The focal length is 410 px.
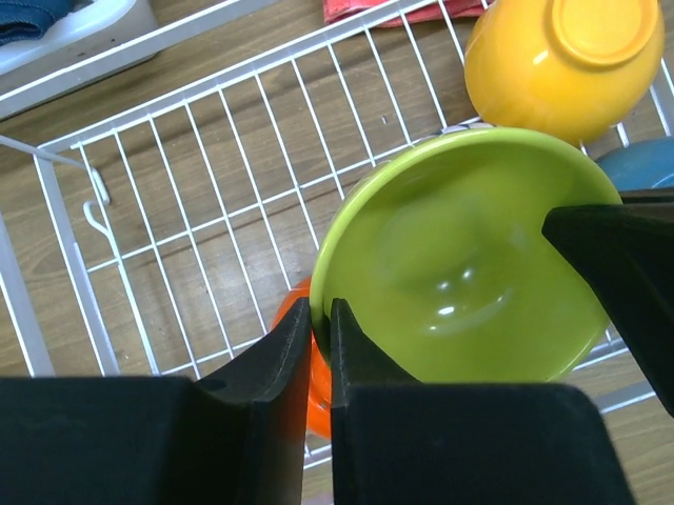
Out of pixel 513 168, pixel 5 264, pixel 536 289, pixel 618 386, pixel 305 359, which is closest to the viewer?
pixel 305 359

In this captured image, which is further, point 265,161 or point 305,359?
point 265,161

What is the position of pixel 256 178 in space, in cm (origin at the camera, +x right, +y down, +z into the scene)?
(-6.5, -6.2, 32.1)

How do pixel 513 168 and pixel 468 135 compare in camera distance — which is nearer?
pixel 468 135

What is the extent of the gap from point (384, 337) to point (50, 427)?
156mm

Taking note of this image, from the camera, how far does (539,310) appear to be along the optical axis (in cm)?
17.4

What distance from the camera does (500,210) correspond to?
16.9 cm

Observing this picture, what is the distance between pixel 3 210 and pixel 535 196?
39.1 centimetres

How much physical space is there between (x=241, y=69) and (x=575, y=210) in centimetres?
22.3

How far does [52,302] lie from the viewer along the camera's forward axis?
1.082ft

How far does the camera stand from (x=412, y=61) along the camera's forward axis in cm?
31.5

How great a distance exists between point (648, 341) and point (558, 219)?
49 mm

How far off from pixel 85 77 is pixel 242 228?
0.14 m

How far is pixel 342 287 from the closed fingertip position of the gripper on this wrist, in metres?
0.02

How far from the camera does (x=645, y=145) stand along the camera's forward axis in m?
0.23

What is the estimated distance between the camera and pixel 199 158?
1.062 ft

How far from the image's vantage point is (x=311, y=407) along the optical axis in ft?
0.72

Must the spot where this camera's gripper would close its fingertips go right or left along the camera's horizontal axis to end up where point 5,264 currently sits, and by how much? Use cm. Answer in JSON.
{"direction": "left", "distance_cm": 17.5}

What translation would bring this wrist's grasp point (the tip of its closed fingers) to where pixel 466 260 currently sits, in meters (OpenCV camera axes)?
(0.063, -0.017, 0.037)

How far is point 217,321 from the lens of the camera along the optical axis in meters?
0.32

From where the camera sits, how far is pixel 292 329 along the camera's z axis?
11.1cm

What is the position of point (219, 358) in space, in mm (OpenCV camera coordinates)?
(-94, 79, 322)

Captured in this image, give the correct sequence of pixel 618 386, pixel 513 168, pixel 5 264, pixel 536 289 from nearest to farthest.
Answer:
pixel 513 168 < pixel 536 289 < pixel 5 264 < pixel 618 386

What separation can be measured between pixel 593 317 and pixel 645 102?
242 mm

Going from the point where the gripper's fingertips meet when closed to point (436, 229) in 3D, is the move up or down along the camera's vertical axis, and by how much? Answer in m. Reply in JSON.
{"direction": "up", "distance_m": 0.031}

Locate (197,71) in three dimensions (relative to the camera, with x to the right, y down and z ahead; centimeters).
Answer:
(-11.3, -14.8, 32.4)

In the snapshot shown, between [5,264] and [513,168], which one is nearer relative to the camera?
[513,168]
